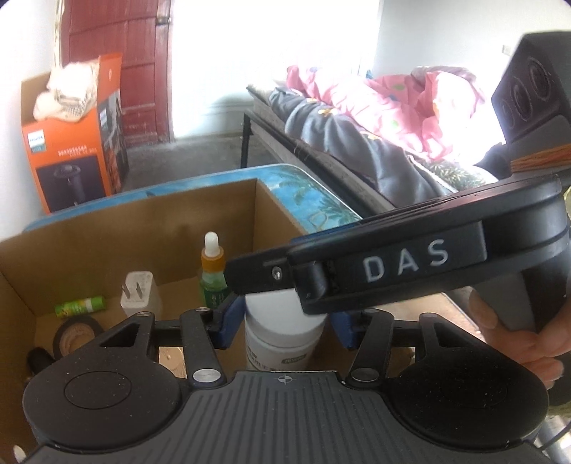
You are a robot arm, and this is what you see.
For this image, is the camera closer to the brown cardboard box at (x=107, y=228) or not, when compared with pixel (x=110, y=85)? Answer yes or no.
yes
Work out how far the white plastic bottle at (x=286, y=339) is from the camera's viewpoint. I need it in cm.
roughly 12.9 centimetres
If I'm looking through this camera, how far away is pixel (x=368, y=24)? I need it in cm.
roughly 166.6 centimetres
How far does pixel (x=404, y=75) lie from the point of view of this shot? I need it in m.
roughly 0.979 metres
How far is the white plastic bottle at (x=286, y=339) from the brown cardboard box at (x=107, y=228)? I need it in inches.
roughly 7.4 inches
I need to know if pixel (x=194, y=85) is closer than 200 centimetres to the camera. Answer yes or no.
yes
